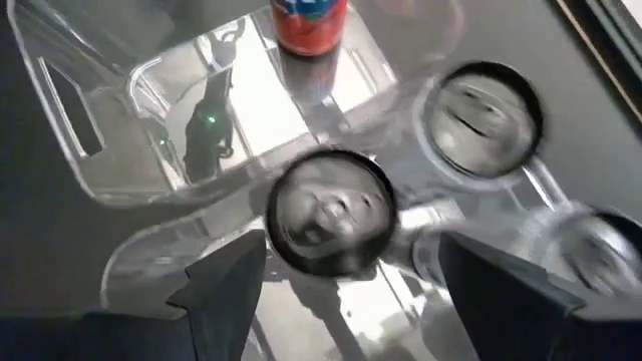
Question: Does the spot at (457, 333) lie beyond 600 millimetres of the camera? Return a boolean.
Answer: False

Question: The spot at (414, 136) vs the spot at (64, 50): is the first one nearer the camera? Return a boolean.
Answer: True

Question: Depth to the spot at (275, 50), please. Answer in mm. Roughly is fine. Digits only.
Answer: 318

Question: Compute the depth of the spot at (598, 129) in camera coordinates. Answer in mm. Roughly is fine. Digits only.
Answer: 316

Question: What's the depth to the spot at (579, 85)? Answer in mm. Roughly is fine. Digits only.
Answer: 324

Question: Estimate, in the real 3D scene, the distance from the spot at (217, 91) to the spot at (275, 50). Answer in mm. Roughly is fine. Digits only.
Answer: 69

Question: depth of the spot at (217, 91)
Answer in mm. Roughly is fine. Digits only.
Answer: 307

